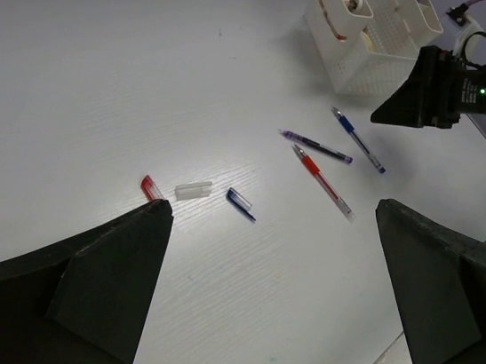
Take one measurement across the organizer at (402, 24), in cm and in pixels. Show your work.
Actual size ≈ 20.5 cm
Opposite edges: (307, 23), (426, 43)
Apparent size = √((426 − 307)² + (43 − 23)²) = 121 px
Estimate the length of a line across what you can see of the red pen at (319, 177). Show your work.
Actual size ≈ 13.0 cm
Opposite edges: (293, 144), (351, 216)
Apparent size = √((351 − 293)² + (216 − 144)²) = 92 px
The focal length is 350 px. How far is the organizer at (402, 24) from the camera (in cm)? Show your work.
Depth = focal length × actual size / apparent size = 350 × 20.5 / 121 = 59.3 cm
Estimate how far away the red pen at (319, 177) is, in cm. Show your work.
Depth = focal length × actual size / apparent size = 350 × 13.0 / 92 = 49.5 cm
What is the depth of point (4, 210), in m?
0.317
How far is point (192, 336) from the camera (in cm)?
33.3
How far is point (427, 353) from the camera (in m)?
0.100
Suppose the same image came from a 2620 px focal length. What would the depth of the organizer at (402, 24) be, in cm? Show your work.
Depth = focal length × actual size / apparent size = 2620 × 20.5 / 121 = 443.9 cm
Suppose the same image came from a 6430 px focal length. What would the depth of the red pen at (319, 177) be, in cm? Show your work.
Depth = focal length × actual size / apparent size = 6430 × 13.0 / 92 = 908.6 cm
